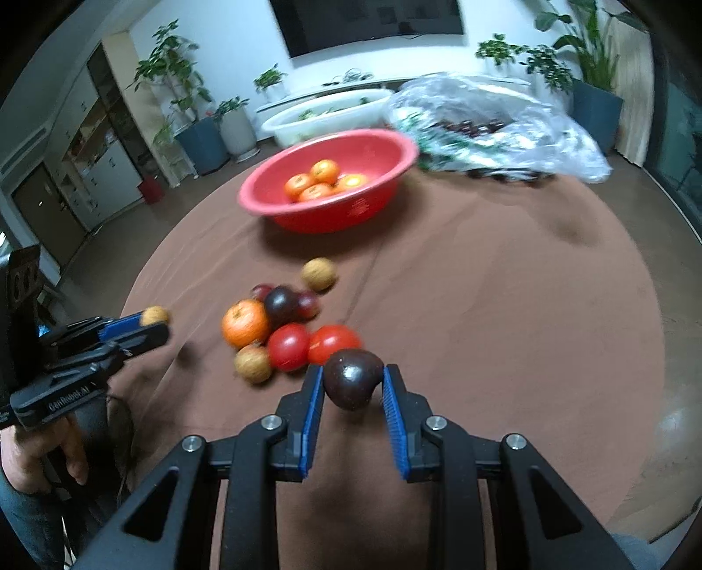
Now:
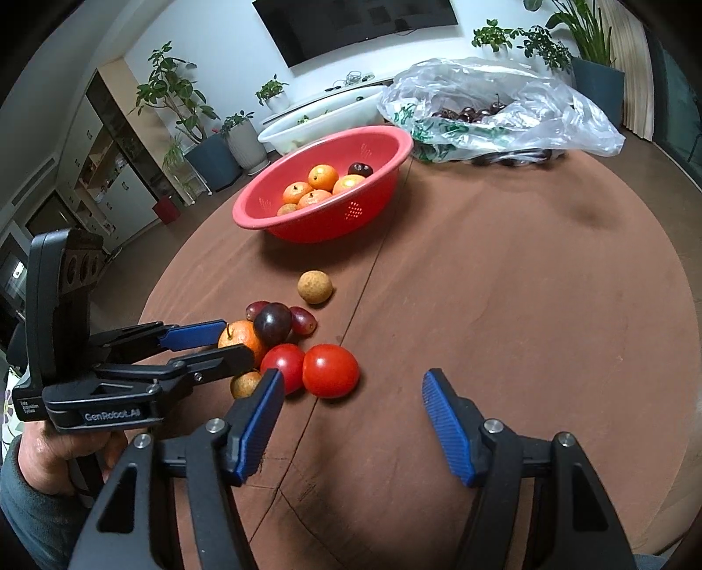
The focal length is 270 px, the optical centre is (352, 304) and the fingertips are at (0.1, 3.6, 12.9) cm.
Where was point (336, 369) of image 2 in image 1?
[346, 347]
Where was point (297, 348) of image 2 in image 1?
[304, 328]
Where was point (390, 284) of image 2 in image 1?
[390, 276]
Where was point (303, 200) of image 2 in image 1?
[306, 192]
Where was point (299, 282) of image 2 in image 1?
[305, 268]
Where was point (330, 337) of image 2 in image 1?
[333, 319]
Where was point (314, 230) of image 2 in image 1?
[318, 222]
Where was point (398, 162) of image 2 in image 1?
[403, 168]
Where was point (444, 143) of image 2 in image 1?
[444, 154]
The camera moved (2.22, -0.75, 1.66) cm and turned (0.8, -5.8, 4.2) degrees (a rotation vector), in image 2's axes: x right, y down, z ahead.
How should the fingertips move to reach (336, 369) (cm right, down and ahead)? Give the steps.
In image 1: (346, 347)
Lens distortion: small
Without the rotation = (346, 347) rotated by (-0.8, 5.8, -4.2) degrees = (377, 350)
Shift in x = 377 - 336 = 41 px
Pixels from centre = 377 - 352 = 25 px
Depth = (focal length * move right - pixels from centre * move ahead) / shift = (270 * 2.22 - 25 * 1.66) / 41 = (599.4 - 41.5) / 41 = 557.9 / 41 = 13.6 cm
Right of the camera = (x - centre x) * depth / focal length = (336 - 352) * 13.6 / 270 = -0.8 cm
Down from the camera = (y - centre y) * depth / focal length = (369 - 304) * 13.6 / 270 = 3.3 cm
From the fingertips = (right, down, depth) - fingertips = (-0.8, 3.3, 13.6) - (0.1, 3.6, 12.9) = (-0.9, -0.3, 0.7) cm
If I closed now, would that point be between the fingertips? maybe
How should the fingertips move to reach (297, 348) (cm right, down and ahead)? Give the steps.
In image 1: (304, 328)
Lens distortion: small
Without the rotation = (304, 328) rotated by (-0.8, 5.8, -4.2) degrees = (334, 334)
Shift in x = 334 - 297 = 37 px
Pixels from centre = 334 - 352 = -18 px
Depth = (focal length * move right - pixels from centre * move ahead) / shift = (270 * 2.22 - (-18) * 1.66) / 37 = (599.4 - (-29.88)) / 37 = 629.28 / 37 = 17.0 cm
Right of the camera = (x - centre x) * depth / focal length = (297 - 352) * 17.0 / 270 = -3.5 cm
Down from the camera = (y - centre y) * depth / focal length = (348 - 304) * 17.0 / 270 = 2.8 cm
From the fingertips = (right, down, depth) - fingertips = (-3.5, 2.8, 17.0) - (0.1, 3.6, 12.9) = (-3.6, -0.8, 4.1) cm
If I closed now, would that point be between the fingertips? no
